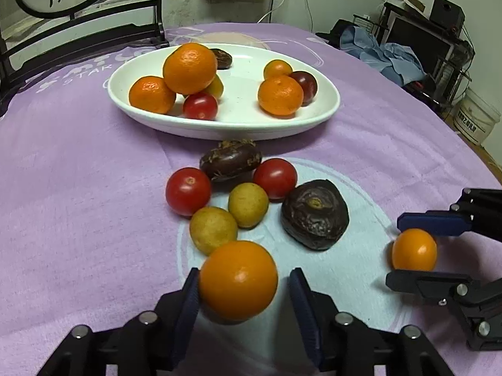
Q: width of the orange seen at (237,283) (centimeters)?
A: Roughly 3.4 centimeters
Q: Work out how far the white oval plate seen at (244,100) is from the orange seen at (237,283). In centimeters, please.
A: Roughly 20.2 centimeters
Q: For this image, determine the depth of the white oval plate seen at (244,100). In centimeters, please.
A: Roughly 23.2 centimeters
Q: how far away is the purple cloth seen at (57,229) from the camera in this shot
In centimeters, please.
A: Roughly 12.5 centimeters
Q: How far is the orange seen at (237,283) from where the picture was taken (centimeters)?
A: Roughly 9.3 centimeters
